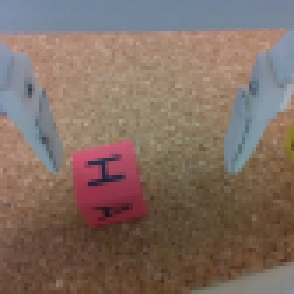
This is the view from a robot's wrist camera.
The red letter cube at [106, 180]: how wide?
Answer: 1.2 inches
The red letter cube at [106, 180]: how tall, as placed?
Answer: 1.4 inches
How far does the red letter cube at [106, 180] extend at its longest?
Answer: 1.7 inches
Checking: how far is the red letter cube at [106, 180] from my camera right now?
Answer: 7.6 inches
